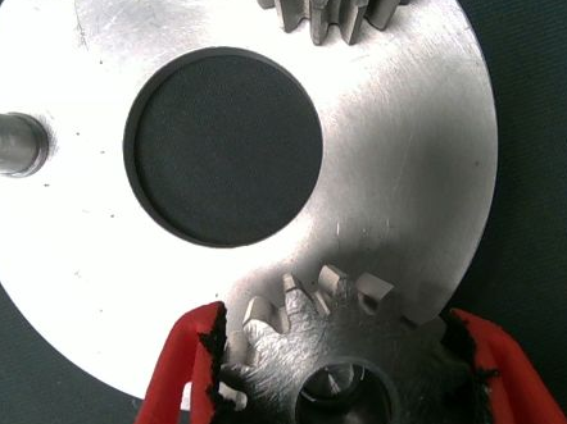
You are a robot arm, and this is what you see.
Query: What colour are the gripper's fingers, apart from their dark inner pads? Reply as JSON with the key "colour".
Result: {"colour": "red"}
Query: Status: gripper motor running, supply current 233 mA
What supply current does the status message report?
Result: The reported supply current is 233 mA.
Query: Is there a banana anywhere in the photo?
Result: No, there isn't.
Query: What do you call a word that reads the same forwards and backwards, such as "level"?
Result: It is called a palindrome.
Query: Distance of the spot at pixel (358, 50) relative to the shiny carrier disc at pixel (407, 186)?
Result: 36mm
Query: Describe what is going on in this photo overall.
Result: A gripper holds a toothed metal gear with a hole in its centre above a flat, round metal plate. The plate has a large circular opening, a metal peg at the left and part of another gear at the top. Everything sits on a dark surface.
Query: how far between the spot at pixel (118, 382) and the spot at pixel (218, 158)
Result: 63mm
